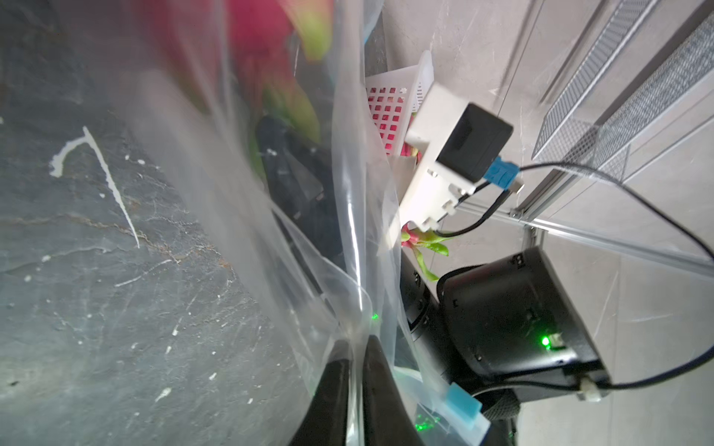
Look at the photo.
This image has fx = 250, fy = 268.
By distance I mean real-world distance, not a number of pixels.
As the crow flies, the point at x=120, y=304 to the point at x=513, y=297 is twenty-three centimetres.
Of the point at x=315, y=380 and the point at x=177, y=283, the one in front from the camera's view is the point at x=177, y=283.
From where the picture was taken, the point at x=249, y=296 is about twenty-seven centimetres away.
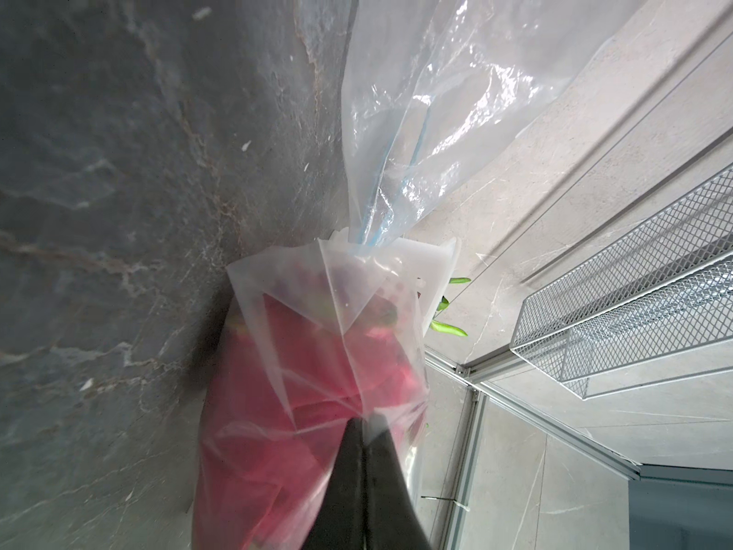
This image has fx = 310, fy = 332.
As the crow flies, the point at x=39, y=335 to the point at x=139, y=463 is ten centimetres.
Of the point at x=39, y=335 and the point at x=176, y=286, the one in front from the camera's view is the point at x=39, y=335.
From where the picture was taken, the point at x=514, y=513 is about eighty-one centimetres away.
